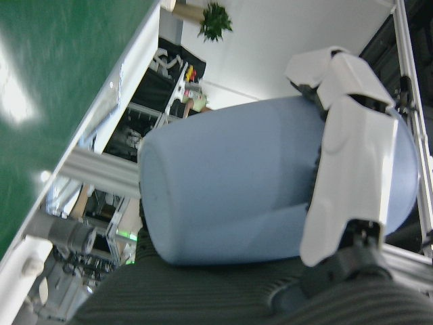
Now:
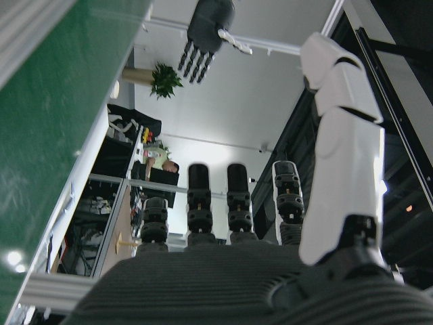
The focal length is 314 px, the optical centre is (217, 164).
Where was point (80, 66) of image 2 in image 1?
out of view
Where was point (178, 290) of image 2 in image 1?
on the gripper
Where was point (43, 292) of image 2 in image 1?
[87, 168]
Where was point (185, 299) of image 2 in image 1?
on the gripper
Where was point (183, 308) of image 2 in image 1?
on the gripper
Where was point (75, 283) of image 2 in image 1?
[119, 165]
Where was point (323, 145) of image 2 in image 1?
moved
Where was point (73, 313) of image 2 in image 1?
on the gripper
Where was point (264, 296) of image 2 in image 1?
on the gripper
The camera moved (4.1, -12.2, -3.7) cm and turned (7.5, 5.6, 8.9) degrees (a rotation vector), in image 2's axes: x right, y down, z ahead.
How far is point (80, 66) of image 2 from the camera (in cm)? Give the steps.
Same point in image 1: out of view, so can't triangulate
Estimated depth ≈ 45.7 cm
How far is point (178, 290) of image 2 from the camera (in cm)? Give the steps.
Same point in image 1: it moves with the camera, so can't triangulate
Estimated depth ≈ 10.7 cm
